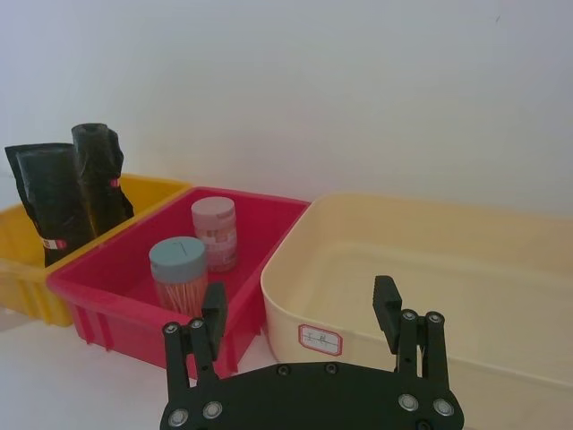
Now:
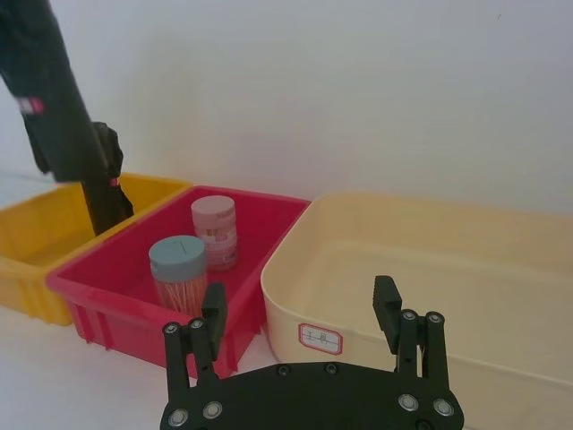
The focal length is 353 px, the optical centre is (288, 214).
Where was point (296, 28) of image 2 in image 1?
[296, 30]
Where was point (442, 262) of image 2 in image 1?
[442, 264]
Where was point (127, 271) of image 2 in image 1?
[127, 272]
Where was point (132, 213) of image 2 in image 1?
[132, 214]
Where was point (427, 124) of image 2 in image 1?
[427, 126]
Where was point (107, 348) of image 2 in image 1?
[108, 349]
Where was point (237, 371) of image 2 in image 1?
[237, 371]
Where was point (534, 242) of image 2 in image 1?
[534, 243]
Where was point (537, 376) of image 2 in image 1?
[536, 377]
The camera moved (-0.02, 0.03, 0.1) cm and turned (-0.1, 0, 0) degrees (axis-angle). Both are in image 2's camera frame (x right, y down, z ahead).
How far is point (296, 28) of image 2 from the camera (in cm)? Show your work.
In image 1: (296, 30)
Lens distortion: small
Corrected for the turn = (296, 30) rotated by (0.1, 0, 0) degrees = (296, 29)
Disparity in y = 29 - 28 = 1 px, too small to triangulate
Depth by eye ≈ 43.5 cm
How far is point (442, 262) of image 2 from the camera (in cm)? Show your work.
In image 1: (442, 264)
Lens distortion: small
Corrected for the turn = (442, 264) rotated by (0.1, 0, 0) degrees = (442, 263)
Disparity in y = 263 - 262 = 1 px, too small to triangulate
Depth by eye ≈ 43.7 cm
